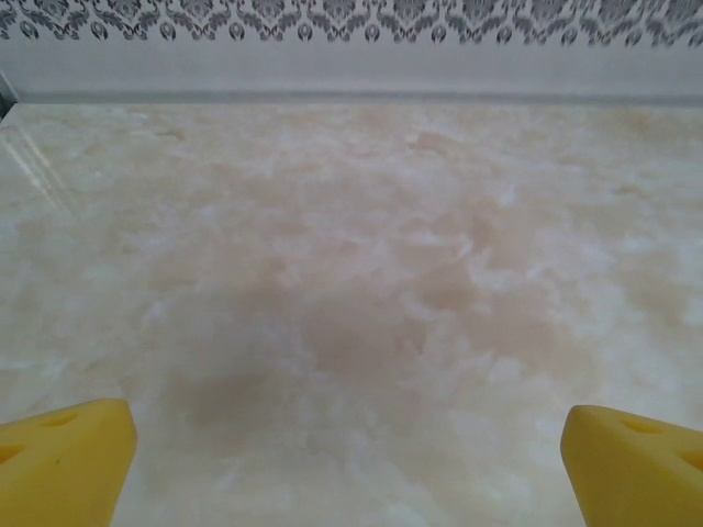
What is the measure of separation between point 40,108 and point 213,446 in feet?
1.151

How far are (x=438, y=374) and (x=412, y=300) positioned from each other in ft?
0.162

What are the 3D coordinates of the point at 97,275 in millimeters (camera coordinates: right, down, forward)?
(-156, 5, 272)

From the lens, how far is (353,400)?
0.745 feet

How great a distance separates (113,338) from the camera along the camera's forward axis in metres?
0.246

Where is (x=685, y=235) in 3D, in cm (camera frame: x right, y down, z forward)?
(24.1, -2.2, 30.2)

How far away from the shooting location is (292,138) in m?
0.358

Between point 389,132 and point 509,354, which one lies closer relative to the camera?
point 509,354

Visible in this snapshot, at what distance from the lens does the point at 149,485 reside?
7.89 inches

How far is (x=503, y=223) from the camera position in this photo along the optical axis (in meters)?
0.305

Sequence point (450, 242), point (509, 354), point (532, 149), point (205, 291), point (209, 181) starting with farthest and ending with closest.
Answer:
point (532, 149)
point (209, 181)
point (450, 242)
point (205, 291)
point (509, 354)

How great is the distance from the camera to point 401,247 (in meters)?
0.290

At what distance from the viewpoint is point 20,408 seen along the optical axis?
0.221 meters

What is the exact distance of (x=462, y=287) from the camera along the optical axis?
0.271 metres

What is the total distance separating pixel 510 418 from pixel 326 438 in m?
0.095

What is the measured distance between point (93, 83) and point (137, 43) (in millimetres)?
62

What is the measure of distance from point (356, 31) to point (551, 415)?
34.1cm

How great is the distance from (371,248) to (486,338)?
0.302 feet

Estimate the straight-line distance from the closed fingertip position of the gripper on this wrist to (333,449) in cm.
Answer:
13.1

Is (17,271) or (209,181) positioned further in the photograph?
(209,181)

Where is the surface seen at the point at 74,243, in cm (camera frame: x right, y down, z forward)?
(-18.1, -1.6, 28.7)

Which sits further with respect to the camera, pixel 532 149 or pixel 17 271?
pixel 532 149

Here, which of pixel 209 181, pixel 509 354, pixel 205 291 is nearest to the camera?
pixel 509 354

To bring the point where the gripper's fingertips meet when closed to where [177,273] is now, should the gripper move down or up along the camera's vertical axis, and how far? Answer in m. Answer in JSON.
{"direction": "up", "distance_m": 0.030}

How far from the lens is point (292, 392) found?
0.752 ft

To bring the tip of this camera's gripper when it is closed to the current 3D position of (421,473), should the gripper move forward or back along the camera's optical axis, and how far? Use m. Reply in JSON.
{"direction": "forward", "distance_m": 0.112}

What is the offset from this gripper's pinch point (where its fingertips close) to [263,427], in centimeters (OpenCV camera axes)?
(-4.2, 4.7, 12.4)
